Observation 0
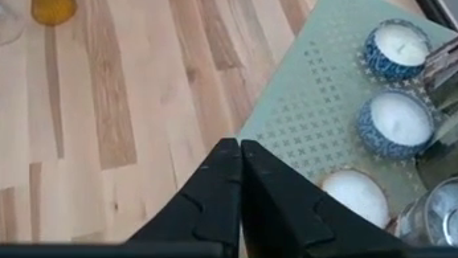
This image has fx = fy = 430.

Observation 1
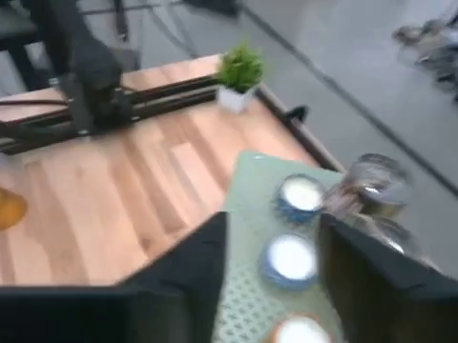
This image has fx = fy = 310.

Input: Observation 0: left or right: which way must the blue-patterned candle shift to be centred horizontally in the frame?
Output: left
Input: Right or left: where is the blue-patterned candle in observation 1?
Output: right
